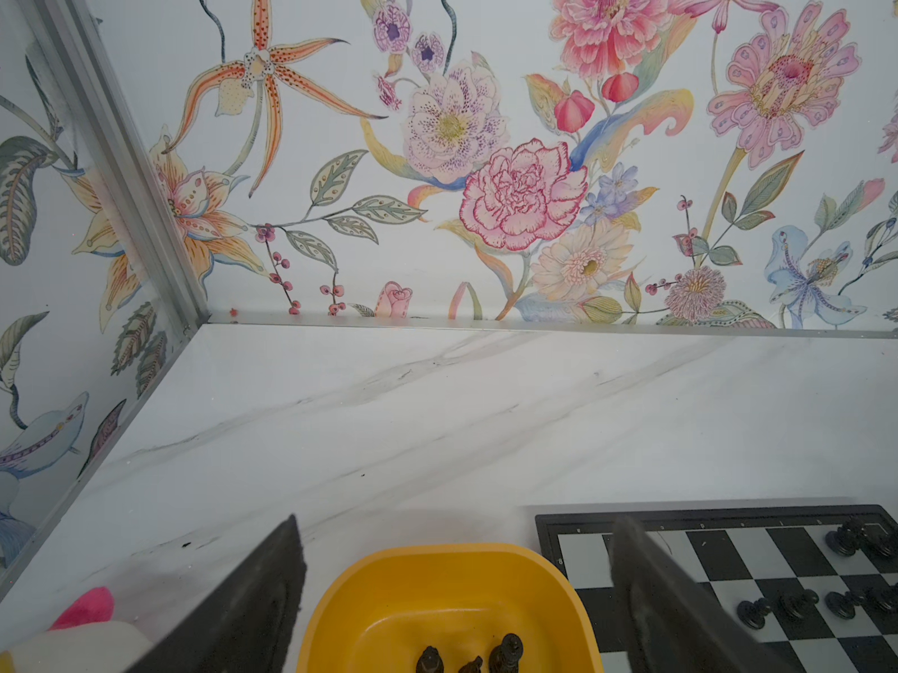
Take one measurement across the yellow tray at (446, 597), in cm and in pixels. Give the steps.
True span ≈ 15.6 cm
Edge pixels: (316, 608), (583, 608)
Apparent span = 583 − 316 = 267 px
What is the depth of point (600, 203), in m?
0.49
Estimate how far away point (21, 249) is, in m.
0.33
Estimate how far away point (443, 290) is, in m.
0.54
